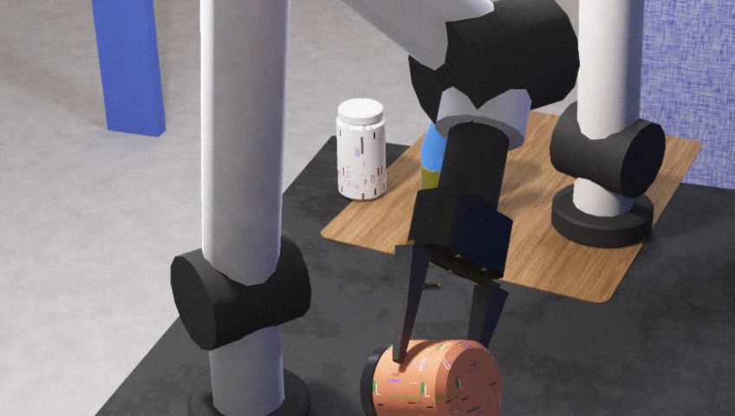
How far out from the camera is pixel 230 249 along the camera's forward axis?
1.252 metres

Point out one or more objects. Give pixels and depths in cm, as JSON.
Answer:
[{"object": "jar", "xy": [360, 149], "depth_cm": 181.9}]

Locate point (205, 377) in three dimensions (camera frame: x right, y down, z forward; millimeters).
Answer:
(-183, 191, 1434)

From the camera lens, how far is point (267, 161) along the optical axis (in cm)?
120.0

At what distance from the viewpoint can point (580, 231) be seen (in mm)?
1733

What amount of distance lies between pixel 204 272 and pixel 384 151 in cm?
62.4

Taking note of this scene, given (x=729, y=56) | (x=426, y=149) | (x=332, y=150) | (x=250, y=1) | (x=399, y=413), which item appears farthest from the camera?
(x=729, y=56)

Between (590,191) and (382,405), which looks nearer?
(382,405)

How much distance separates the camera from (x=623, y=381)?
1472mm

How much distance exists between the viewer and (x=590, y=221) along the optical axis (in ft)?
5.676

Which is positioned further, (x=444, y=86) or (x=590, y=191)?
(x=590, y=191)

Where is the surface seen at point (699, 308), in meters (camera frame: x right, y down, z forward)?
(0.419, 0.128, 1.603)

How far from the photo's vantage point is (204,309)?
1280 millimetres

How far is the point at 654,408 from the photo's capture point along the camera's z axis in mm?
1427

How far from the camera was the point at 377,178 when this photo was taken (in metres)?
1.851

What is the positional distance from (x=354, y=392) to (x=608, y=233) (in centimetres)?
46.3

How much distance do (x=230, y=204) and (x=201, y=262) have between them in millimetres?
90

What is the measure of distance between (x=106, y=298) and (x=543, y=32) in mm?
1897
